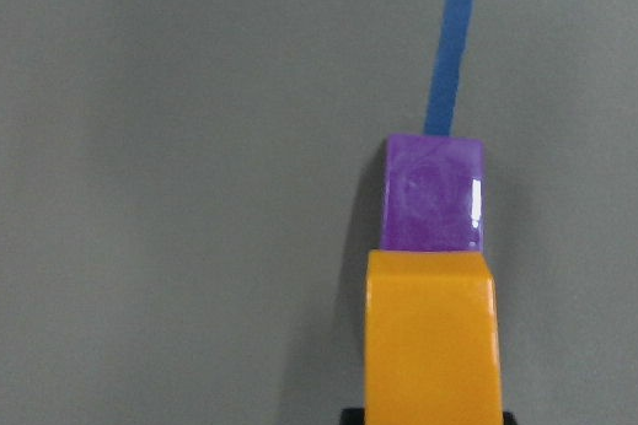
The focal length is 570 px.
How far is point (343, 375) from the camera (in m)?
0.204
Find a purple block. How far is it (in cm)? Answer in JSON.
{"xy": [433, 172], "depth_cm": 18.0}
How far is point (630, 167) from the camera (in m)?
0.202
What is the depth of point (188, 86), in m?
0.207
